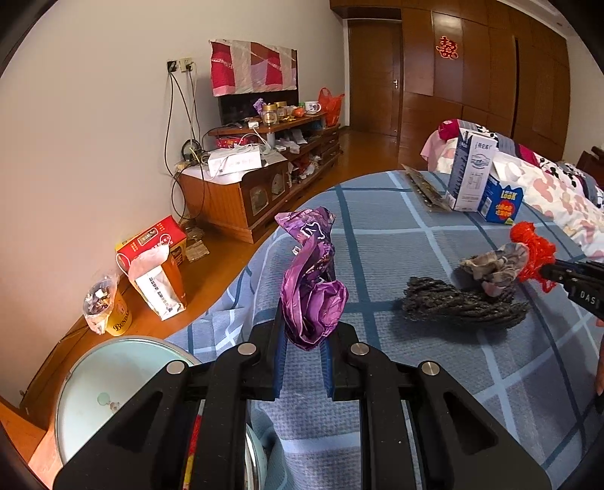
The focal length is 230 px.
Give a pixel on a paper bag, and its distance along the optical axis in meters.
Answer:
(158, 283), 0.783 meters

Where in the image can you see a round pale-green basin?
(110,384)

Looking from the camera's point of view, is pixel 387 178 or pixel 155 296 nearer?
pixel 387 178

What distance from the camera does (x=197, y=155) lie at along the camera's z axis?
1.134 meters

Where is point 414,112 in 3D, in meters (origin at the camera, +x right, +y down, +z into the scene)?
(1.556, -1.899, 2.575)

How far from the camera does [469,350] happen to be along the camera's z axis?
14.5 cm

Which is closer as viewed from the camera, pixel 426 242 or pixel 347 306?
pixel 347 306

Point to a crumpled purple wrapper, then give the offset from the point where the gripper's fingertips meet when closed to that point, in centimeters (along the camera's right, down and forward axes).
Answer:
[311, 279], offset (0.4, -2.1, -3.0)

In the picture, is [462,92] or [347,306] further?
[462,92]

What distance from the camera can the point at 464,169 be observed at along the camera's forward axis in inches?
10.64

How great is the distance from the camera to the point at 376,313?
182 mm

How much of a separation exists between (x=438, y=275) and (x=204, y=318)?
1.465 feet

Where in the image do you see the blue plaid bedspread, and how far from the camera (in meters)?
(415, 234), 0.268 meters

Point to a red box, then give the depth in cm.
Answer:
[150, 237], 93.0 cm

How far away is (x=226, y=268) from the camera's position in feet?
3.681

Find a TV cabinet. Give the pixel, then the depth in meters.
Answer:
[245, 196], 1.086 meters

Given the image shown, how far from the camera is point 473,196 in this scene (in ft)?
0.966

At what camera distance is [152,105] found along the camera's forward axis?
2.813ft

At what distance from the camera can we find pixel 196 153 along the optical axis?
1.158 metres

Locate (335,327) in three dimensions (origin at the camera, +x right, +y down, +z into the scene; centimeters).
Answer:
(1.3, 3.2, 8.9)

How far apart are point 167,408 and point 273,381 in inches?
1.38

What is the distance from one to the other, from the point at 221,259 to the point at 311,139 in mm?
1085

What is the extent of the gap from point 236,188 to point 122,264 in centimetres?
64.5
